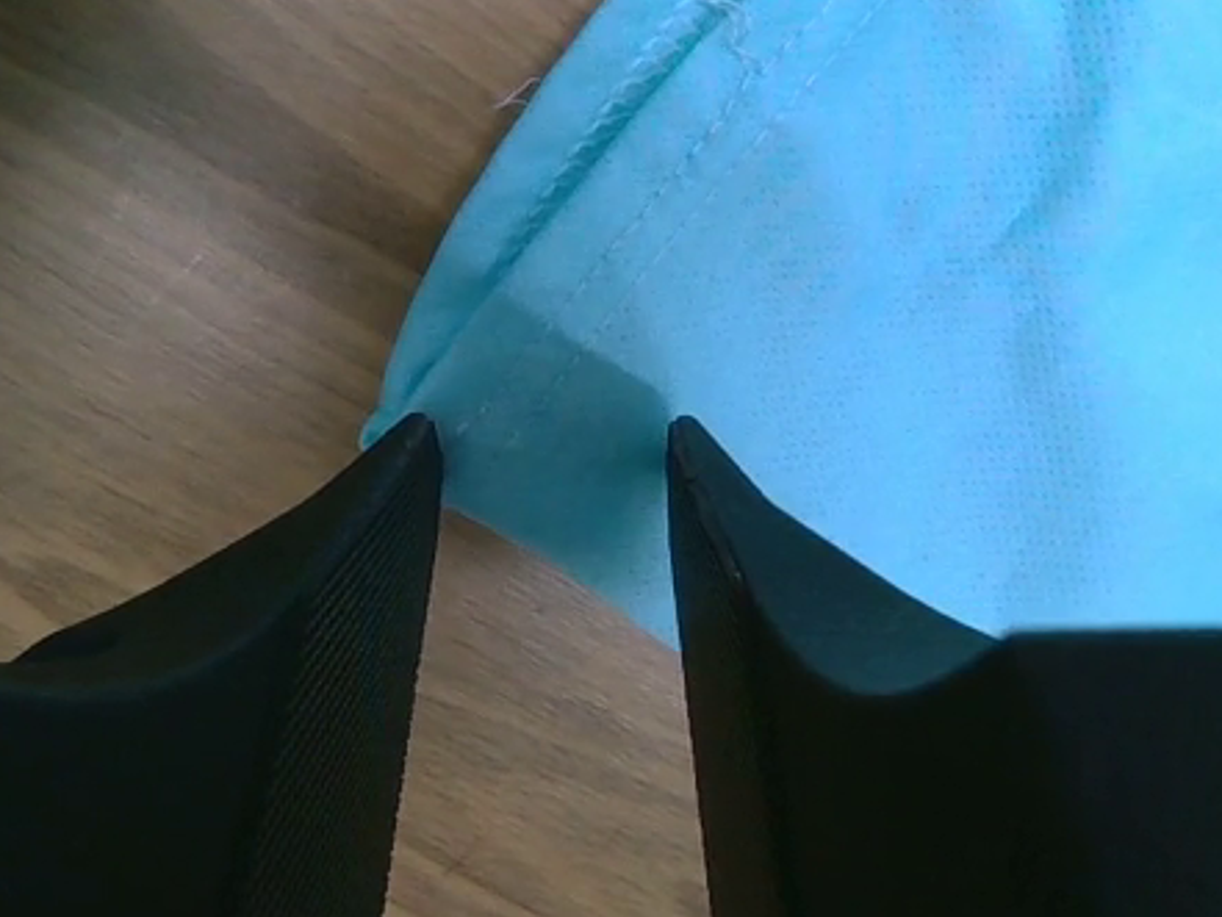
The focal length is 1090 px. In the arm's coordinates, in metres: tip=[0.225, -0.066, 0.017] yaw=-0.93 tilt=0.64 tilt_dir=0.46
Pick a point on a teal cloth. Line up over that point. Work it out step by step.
Teal cloth: at (1001, 159)
Where the gripper would land: (541, 431)
Offset right in the picture ≈ 0.065 m
Offset up in the picture ≈ 0.037 m
Picture right, in the arm's axes = (cos(yaw), sin(yaw)) = (cos(-0.93), sin(-0.93)) = (0.598, -0.802)
Picture up, in the arm's axes = (-sin(yaw), cos(yaw)) = (0.802, 0.598)
Move = offset right × picture right + offset up × picture up = 0.065 × (0.598, -0.802) + 0.037 × (0.802, 0.598) = (0.069, -0.030) m
Target = tip + move = (0.225, -0.066) + (0.069, -0.030) = (0.294, -0.096) m
Distance to move = √(0.069² + (-0.030)²) = 0.075 m
Lined up to begin with (within 0.02 m)? 0.075 ≥ 0.02, so no
